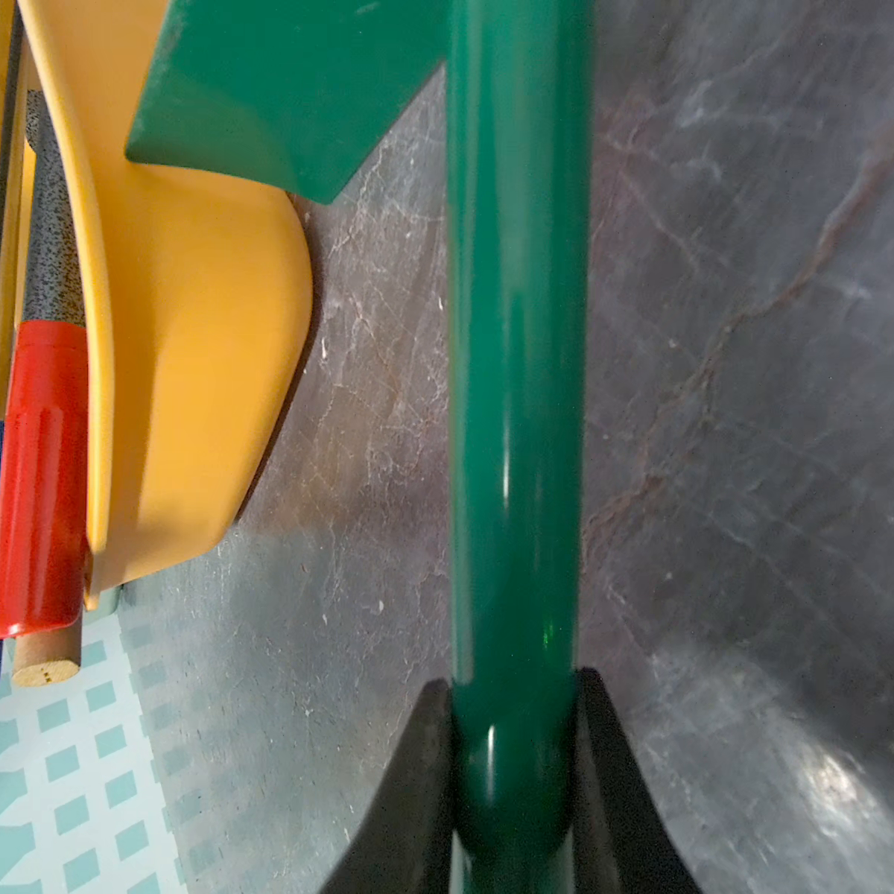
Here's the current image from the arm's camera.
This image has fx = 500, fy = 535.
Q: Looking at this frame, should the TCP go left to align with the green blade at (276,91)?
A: Yes
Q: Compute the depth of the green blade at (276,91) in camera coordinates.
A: Close to 5.0in.
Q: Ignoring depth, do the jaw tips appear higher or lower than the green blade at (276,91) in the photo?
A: The jaw tips are lower in the photo.
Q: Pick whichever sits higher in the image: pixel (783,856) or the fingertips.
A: The fingertips are higher in the image.
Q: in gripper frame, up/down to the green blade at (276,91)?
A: Shift 4.1in up to line up.
